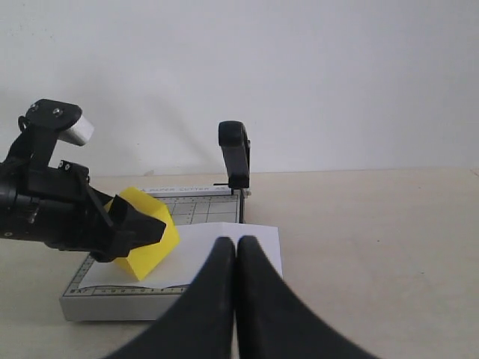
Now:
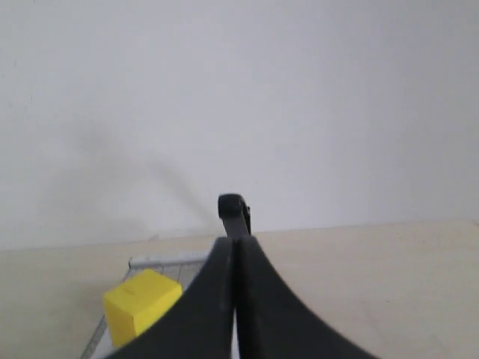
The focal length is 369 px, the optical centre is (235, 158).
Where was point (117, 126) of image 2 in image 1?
[113, 54]
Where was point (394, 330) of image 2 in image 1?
[382, 268]
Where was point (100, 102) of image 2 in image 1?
[95, 27]
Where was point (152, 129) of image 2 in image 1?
[149, 59]
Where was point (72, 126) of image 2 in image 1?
[65, 51]
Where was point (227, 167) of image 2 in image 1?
[227, 104]
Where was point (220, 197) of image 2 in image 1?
[220, 124]
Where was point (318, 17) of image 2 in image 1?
out of view
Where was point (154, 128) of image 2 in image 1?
[152, 58]
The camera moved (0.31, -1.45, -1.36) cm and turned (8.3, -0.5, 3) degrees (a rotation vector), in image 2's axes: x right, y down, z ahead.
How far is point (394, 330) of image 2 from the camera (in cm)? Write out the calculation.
In image 1: (382, 268)
Lens distortion: small
Corrected for the turn = (382, 268) rotated by (-8.3, 0.5, -3) degrees = (401, 321)
Disparity in y = 321 - 330 = -9 px, too small to triangulate
Estimated depth ≈ 43.7 cm
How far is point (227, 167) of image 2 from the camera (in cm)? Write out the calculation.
In image 1: (227, 104)
Lens distortion: small
Corrected for the turn = (227, 104) rotated by (-8.3, 0.5, -3) degrees = (229, 158)
Disparity in y = 158 - 167 = -9 px, too small to triangulate
Estimated depth ≈ 67.4 cm
